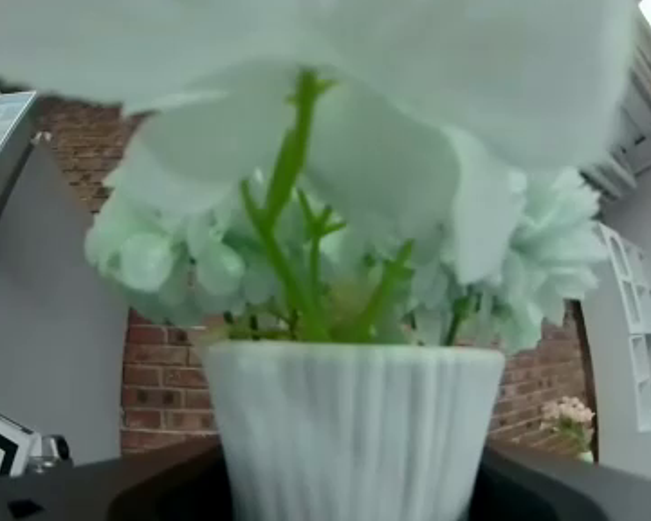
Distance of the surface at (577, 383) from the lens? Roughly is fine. ~103 cm
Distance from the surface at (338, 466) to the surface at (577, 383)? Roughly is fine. ~181 cm
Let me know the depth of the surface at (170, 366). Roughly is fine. ~68 cm
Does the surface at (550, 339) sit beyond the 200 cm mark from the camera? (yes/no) no
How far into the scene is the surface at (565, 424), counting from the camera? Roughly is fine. ~59 cm
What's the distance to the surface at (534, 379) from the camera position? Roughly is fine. ~97 cm
